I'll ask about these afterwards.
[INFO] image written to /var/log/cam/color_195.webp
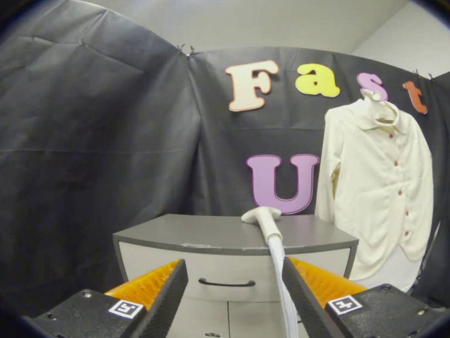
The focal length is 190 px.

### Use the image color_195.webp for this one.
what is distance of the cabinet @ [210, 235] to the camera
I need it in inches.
16.0

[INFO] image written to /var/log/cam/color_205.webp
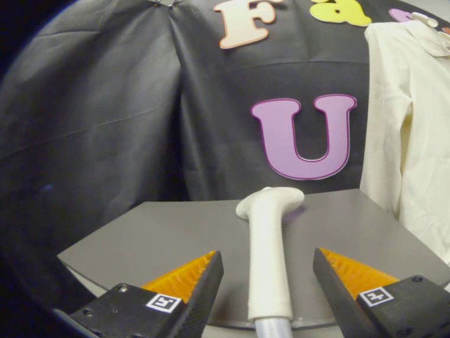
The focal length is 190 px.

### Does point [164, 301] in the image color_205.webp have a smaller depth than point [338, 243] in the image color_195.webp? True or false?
True.

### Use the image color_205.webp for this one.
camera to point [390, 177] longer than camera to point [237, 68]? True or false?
False.

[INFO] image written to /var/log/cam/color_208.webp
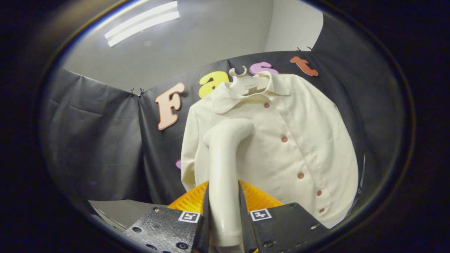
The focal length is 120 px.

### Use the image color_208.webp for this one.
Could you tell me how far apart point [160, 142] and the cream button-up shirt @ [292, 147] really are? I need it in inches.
28.7

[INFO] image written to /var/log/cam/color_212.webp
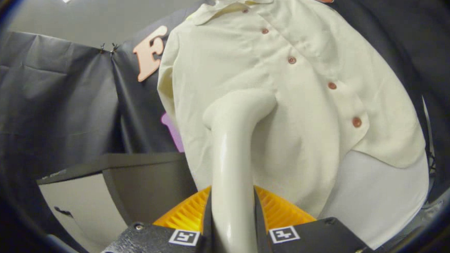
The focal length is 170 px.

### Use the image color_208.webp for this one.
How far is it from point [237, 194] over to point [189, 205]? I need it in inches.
1.9

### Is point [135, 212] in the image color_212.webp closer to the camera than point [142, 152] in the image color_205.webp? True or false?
True.

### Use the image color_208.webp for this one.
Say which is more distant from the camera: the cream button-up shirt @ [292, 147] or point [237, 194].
cream button-up shirt @ [292, 147]

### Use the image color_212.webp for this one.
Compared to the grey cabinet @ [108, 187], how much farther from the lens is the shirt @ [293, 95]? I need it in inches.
4.2

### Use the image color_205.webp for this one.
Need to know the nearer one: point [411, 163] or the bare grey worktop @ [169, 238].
point [411, 163]

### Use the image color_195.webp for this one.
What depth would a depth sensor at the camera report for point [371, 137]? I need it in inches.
17.9

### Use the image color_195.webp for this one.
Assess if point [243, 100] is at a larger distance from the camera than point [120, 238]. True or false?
True.

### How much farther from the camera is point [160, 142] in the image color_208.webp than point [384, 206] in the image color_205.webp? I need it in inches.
18.1

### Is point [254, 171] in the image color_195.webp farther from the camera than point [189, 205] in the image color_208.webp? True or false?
True.

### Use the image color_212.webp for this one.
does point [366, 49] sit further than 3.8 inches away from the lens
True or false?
True.

